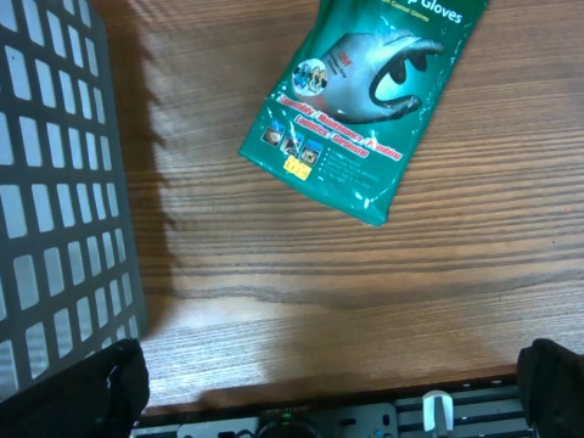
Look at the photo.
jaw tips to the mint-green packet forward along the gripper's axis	26 centimetres.
